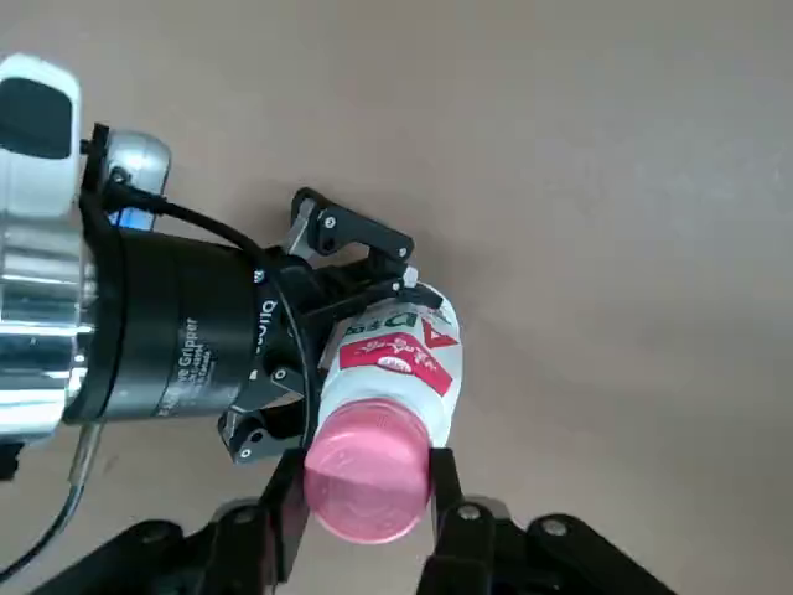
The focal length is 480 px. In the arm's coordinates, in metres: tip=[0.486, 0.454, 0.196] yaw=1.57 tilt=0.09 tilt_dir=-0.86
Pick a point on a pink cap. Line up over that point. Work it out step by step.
Pink cap: at (367, 467)
Going straight down, the gripper lands at: (371, 467)
Offset right in the picture: about 0.001 m
Offset up in the picture: about 0.010 m
Picture right, in the arm's axes = (cos(yaw), sin(yaw)) = (cos(1.57), sin(1.57)) = (0.001, 1.000)
Picture up, in the arm's axes = (-sin(yaw), cos(yaw)) = (-1.000, 0.001)
Move = offset right * picture right + offset up * picture up = 0.001 * (0.001, 1.000) + 0.010 * (-1.000, 0.001) = (-0.010, 0.001) m
Goal = tip + move = (0.486, 0.454) + (-0.010, 0.001) = (0.476, 0.455) m
Length of the move = sqrt((-0.010)^2 + 0.001^2) = 0.010 m
Lined up before the move (within 0.02 m)? 0.010 < 0.02, so yes
